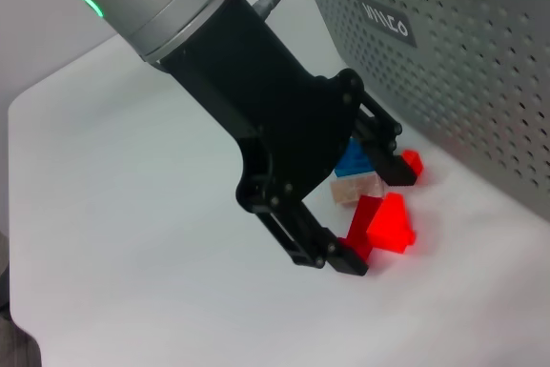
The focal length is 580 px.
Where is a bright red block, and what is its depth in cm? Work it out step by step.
Pixel: (411, 156)
Edges: (406, 150), (423, 170)
Size in the image = √((423 - 406)² + (170 - 150)²) = 26 px
True size ≈ 1.7 cm
Distance from the camera = focal length · true size / size in the image = 580 · 1.7 / 26 = 37.9 cm
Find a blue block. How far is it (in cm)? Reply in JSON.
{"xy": [354, 162], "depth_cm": 38.9}
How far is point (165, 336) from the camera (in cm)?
36.8
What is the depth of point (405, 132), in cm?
40.0
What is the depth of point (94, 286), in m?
0.428
